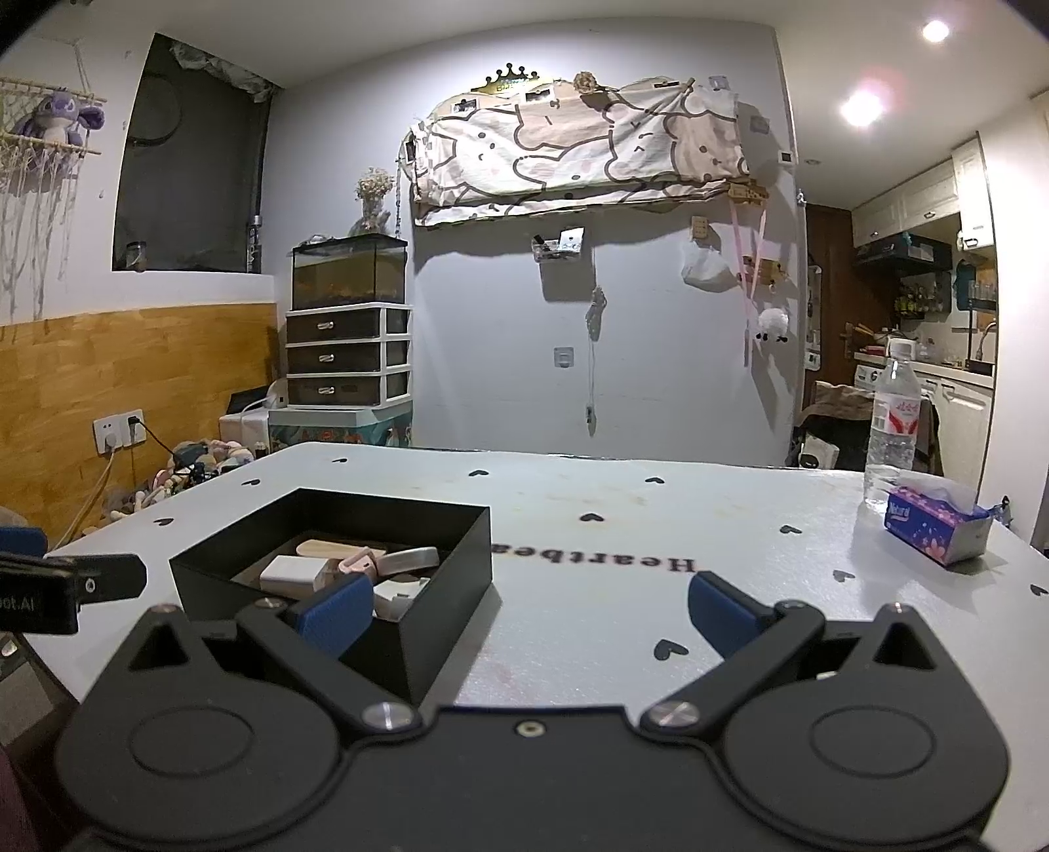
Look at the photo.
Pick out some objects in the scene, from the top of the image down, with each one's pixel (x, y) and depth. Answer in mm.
- gold crown decoration: [503, 82]; 1161 mm
- cartoon print cloth: [553, 147]; 1169 mm
- white drawer unit: [879, 218]; 2259 mm
- black range hood: [903, 254]; 2110 mm
- white plastic bag: [703, 267]; 1190 mm
- white drawer unit: [356, 356]; 1247 mm
- clear plastic bottle: [893, 438]; 510 mm
- purple tissue pack: [949, 535]; 362 mm
- white power adapter: [296, 577]; 340 mm
- black open box: [215, 578]; 256 mm

